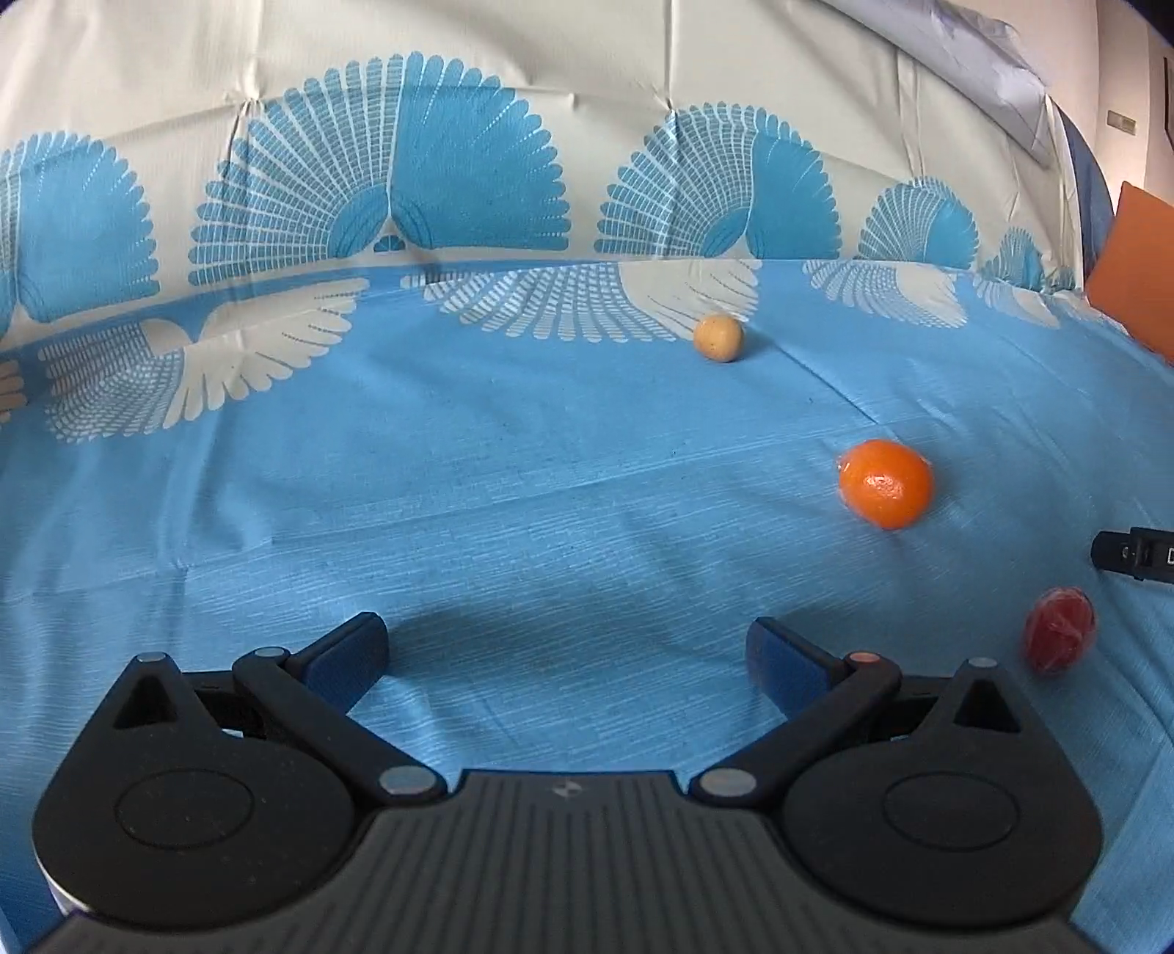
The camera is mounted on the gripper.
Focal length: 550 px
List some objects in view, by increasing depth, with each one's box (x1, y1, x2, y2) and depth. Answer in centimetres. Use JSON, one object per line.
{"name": "orange round fruit", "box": [839, 440, 934, 530], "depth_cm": 18.4}
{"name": "small yellow ball", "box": [693, 315, 744, 363], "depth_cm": 28.1}

